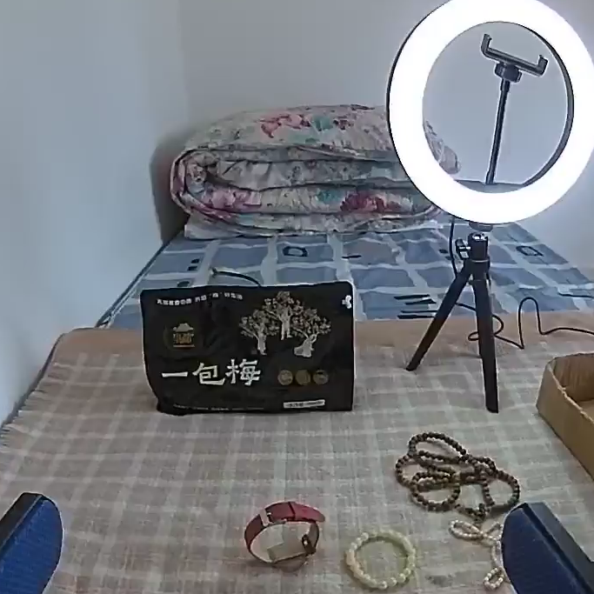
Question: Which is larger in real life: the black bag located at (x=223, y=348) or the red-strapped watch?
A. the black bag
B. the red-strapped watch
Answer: A.

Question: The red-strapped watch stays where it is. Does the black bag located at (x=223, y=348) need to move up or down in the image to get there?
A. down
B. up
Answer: A.

